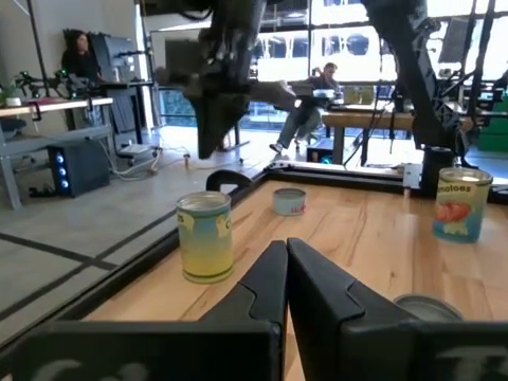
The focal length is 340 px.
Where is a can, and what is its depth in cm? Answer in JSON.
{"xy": [203, 206], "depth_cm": 40.7}
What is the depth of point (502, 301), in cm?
38.2
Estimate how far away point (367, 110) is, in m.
2.03
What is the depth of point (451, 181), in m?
0.51
